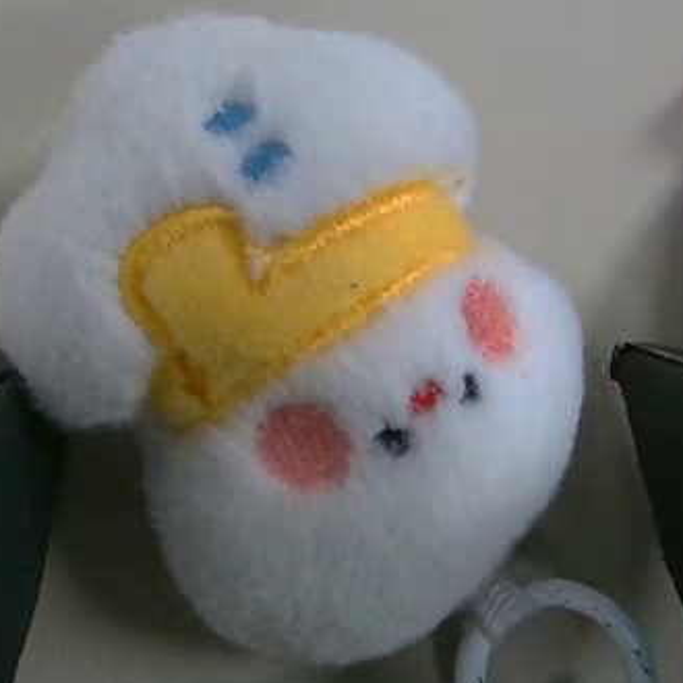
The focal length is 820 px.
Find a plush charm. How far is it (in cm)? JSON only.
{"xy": [294, 328], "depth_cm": 7.7}
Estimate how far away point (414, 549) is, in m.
0.078
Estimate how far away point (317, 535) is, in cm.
7.8
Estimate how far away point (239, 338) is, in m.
0.077
